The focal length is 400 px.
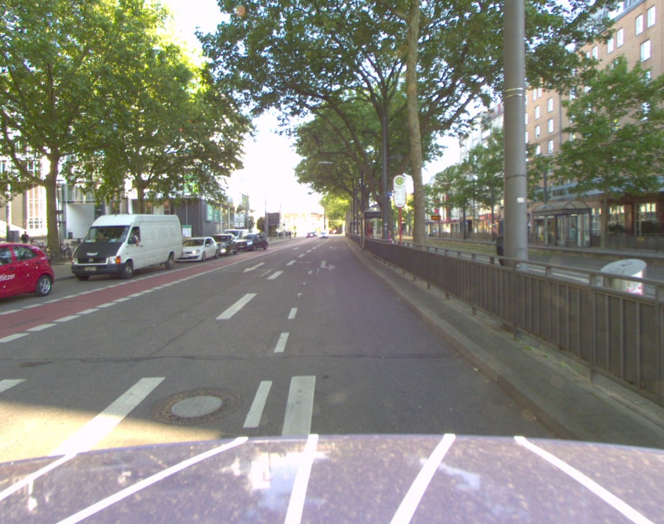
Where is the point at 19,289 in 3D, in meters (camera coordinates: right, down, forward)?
(-7.75, 0.68, 9.62)

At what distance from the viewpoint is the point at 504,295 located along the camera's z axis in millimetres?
5301

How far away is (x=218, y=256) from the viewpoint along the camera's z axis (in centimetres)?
2612

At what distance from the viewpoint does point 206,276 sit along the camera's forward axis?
1594 centimetres

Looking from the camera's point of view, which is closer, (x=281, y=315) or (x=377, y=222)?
(x=281, y=315)

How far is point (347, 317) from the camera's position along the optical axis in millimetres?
7810

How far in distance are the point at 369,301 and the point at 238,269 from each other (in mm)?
10294

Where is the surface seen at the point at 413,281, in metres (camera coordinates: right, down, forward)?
(2.23, 0.52, 11.54)

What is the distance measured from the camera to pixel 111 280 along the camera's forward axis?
50.1ft

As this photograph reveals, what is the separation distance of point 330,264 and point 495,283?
46.4 ft

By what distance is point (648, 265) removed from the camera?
58.6 feet

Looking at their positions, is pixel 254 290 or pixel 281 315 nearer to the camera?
pixel 281 315

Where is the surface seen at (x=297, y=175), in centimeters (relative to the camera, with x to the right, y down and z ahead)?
(-432, -1023, 4679)

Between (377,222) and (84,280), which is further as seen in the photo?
(377,222)

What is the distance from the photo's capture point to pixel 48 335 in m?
6.98

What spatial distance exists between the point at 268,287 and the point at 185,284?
3203 mm

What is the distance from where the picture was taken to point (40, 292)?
10.4m

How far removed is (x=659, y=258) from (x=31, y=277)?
23533 millimetres

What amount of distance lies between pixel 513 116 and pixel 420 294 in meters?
4.95

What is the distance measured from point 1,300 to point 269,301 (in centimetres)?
620

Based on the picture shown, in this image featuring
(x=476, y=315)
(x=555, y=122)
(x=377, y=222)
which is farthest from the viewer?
(x=555, y=122)

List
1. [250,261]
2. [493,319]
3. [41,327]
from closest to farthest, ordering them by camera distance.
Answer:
[493,319], [41,327], [250,261]

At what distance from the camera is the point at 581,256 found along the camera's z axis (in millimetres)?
22615
